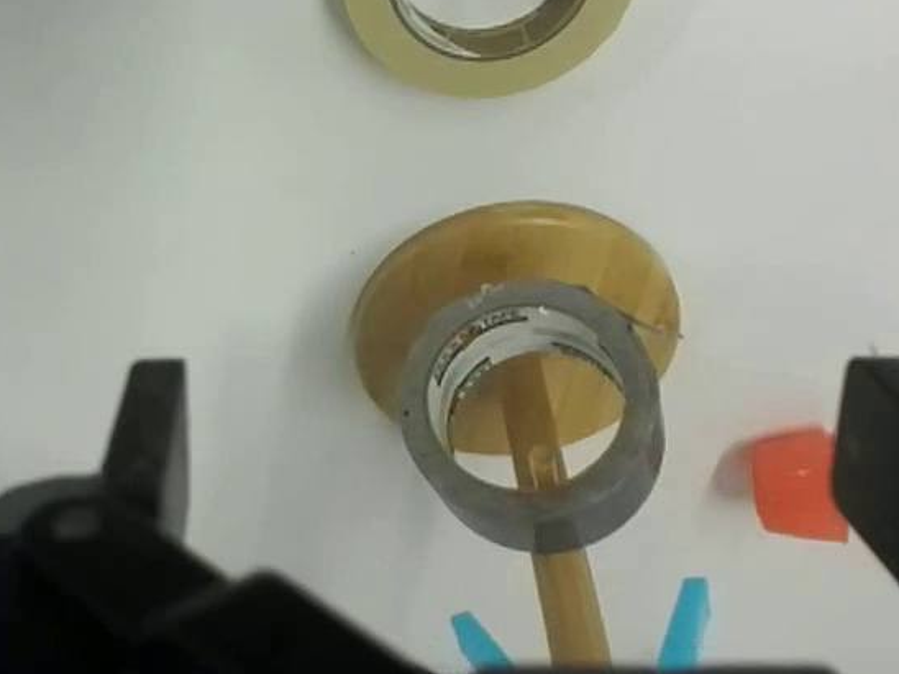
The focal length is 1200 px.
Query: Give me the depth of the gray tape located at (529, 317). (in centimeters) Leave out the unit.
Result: 50.7
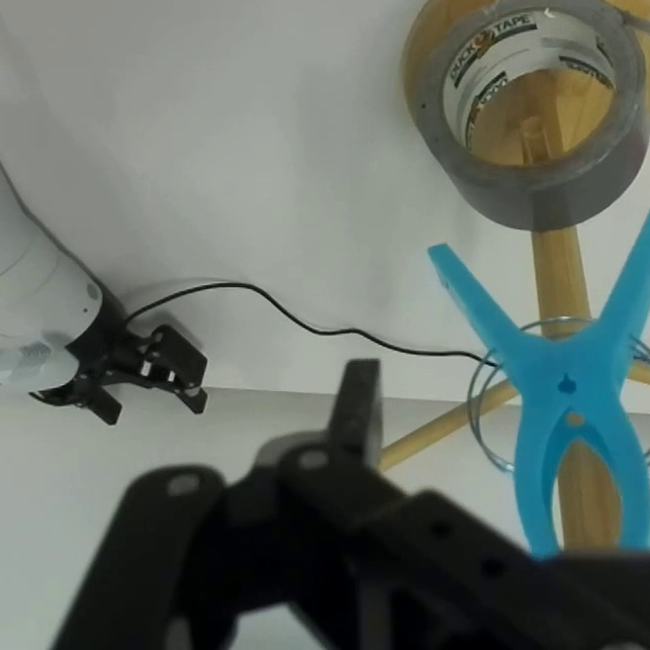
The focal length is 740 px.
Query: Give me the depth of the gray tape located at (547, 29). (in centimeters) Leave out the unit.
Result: 35.4
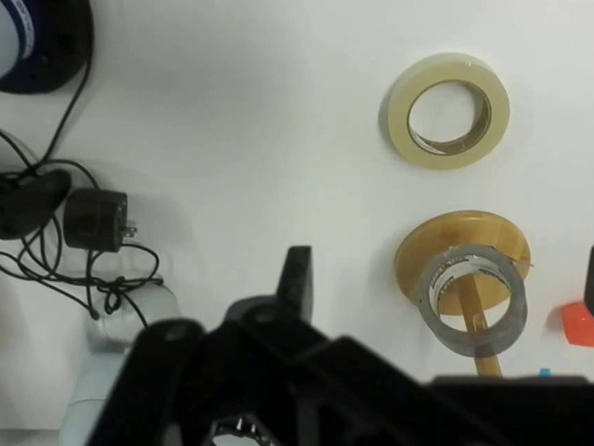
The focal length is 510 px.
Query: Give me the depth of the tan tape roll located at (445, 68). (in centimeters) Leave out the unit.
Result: 47.0
